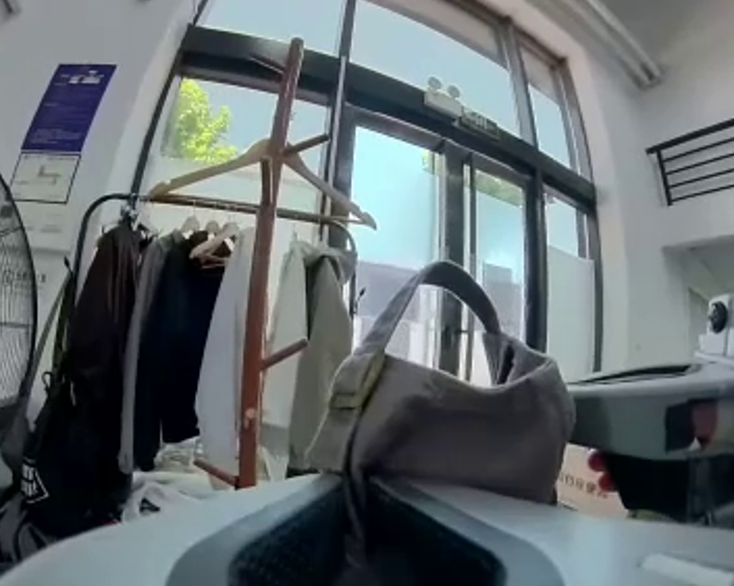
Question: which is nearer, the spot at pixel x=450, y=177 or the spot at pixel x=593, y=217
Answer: the spot at pixel x=450, y=177

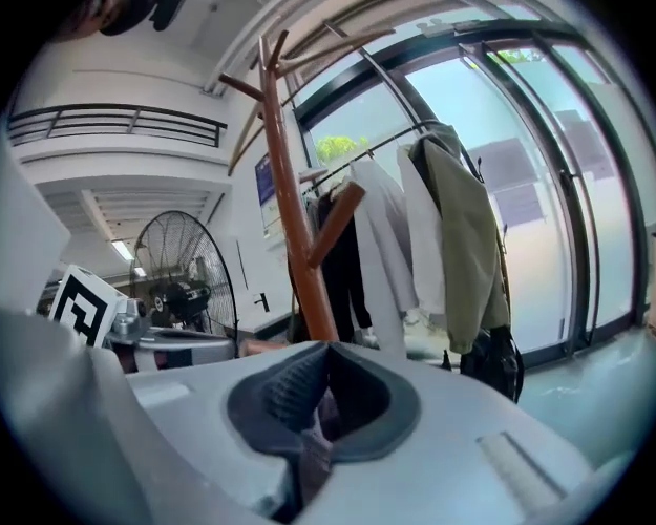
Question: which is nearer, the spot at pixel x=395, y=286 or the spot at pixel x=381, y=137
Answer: the spot at pixel x=395, y=286

